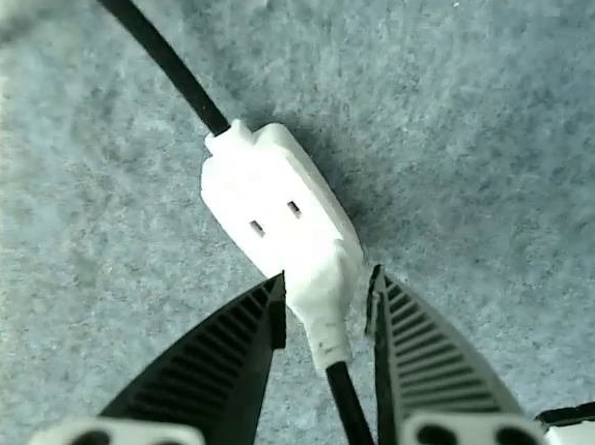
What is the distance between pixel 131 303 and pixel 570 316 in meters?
0.17

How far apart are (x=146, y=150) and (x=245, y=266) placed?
52 millimetres

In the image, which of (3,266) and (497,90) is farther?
(3,266)

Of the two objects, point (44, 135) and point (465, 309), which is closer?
point (44, 135)

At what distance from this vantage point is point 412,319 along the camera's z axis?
10.7 cm

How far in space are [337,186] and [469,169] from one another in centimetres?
4.2

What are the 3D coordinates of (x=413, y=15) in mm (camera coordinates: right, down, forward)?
(30, -54, 122)

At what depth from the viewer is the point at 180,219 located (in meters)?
0.15

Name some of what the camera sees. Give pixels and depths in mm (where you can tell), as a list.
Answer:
- white outlet socket (280, 208): 130 mm
- black cord (347, 409)

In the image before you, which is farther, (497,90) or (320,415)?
(320,415)

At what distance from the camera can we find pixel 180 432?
7.6 centimetres

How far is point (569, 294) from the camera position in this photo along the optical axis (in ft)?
0.59

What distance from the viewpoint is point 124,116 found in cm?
13.4

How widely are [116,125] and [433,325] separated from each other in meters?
0.10

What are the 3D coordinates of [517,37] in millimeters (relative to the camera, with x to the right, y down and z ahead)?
(60, -50, 126)

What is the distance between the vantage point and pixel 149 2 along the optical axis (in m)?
0.12

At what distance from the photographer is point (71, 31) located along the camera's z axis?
4.78 inches

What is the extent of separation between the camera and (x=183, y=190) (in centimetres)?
14.8
